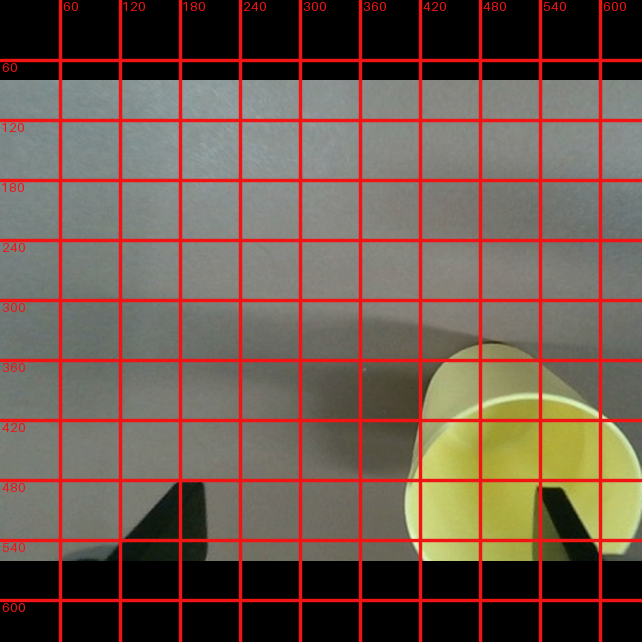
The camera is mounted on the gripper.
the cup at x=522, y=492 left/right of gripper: right
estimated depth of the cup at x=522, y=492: 9.3 inches
